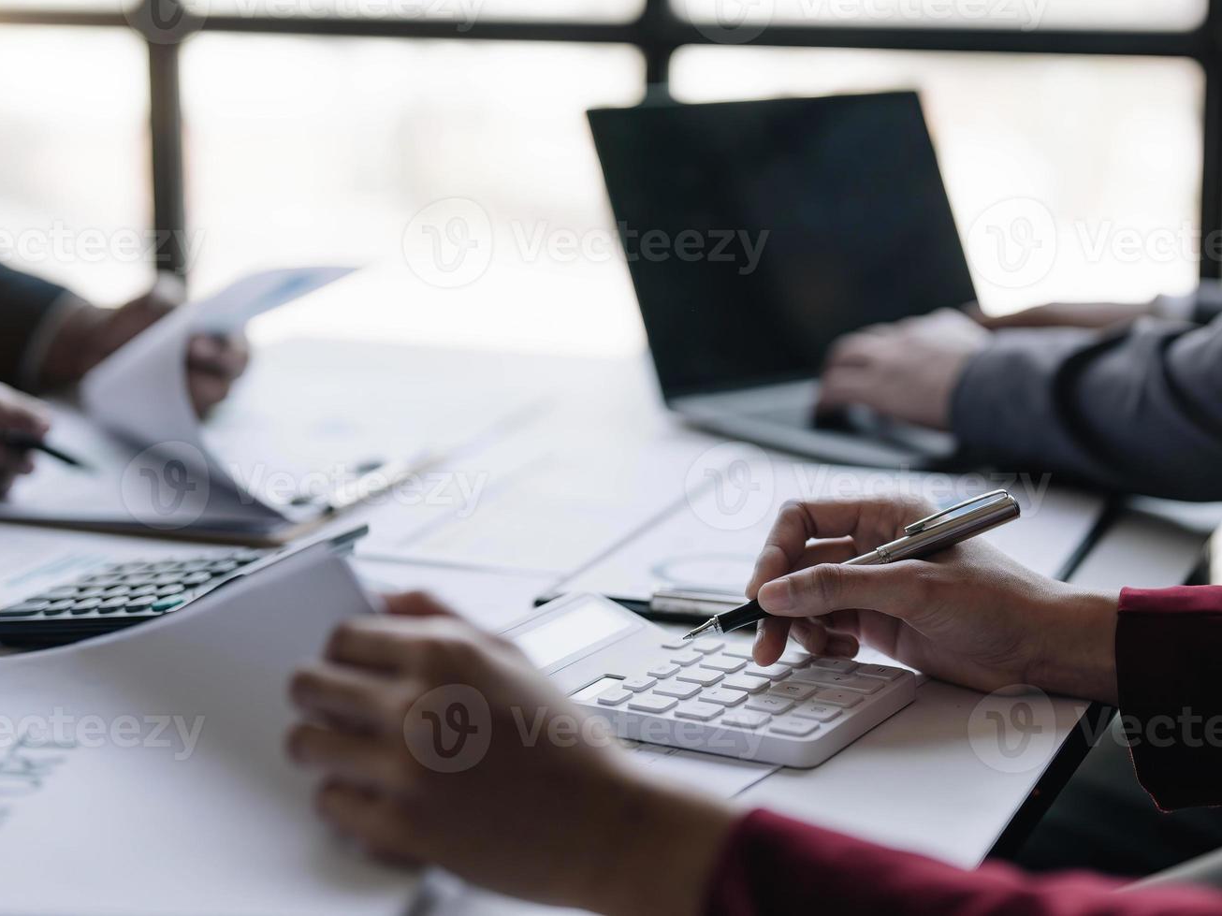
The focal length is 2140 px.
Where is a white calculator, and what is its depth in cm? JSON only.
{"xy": [705, 686], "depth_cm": 82.5}
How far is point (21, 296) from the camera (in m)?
1.443
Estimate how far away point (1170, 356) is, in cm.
110.8
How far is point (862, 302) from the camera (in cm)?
132.8
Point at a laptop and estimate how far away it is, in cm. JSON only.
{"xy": [779, 256], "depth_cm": 130.3}
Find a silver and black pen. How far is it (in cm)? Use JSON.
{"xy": [902, 548], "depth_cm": 85.9}
